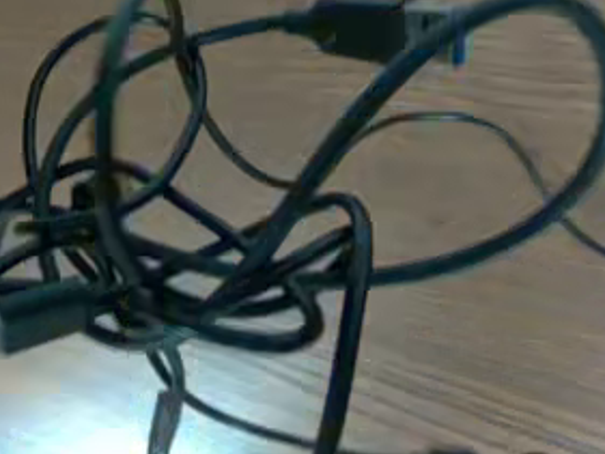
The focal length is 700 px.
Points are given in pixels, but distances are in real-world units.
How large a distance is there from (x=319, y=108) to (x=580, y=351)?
179 mm

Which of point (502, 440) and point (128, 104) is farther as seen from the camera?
point (128, 104)

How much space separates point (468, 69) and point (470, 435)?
17.8 cm

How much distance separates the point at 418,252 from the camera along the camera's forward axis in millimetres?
358

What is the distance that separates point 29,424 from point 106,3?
0.32m

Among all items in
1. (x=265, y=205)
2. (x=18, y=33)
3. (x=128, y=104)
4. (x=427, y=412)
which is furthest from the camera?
(x=18, y=33)

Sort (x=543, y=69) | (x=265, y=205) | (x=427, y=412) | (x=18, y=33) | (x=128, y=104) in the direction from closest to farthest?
(x=543, y=69), (x=427, y=412), (x=265, y=205), (x=128, y=104), (x=18, y=33)

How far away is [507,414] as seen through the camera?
1.109 ft

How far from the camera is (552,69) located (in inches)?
12.77

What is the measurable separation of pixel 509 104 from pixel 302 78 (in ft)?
0.38

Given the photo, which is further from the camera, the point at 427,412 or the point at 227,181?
the point at 227,181

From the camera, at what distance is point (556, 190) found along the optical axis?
1.064ft

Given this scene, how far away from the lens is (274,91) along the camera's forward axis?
0.40m

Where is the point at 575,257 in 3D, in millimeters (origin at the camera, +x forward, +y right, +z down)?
(321, 122, 14)

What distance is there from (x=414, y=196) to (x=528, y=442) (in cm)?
12.9

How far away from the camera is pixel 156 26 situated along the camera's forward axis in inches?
17.34

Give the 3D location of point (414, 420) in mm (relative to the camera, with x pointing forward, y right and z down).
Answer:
(362, 57, 99)

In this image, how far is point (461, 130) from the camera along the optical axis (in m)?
0.35

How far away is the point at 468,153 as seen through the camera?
34.5 cm

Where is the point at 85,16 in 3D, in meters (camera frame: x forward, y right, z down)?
(0.477, -0.152, -0.147)

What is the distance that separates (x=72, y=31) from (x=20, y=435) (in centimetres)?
30.7

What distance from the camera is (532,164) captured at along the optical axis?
33.0 cm
